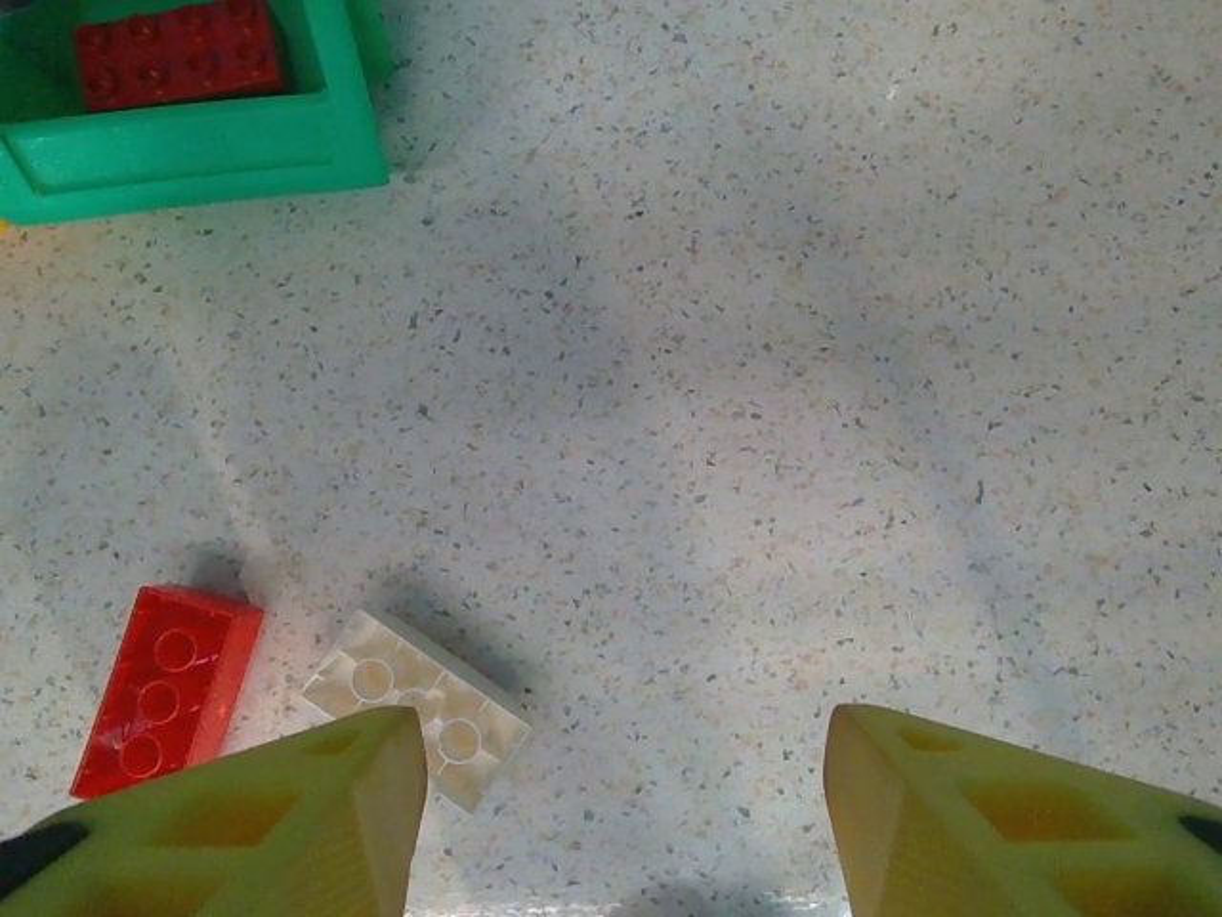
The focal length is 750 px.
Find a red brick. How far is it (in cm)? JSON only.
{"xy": [163, 688], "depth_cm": 22.3}
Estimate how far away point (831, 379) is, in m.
0.26
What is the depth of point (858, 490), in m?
0.25
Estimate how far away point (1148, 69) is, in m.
0.27
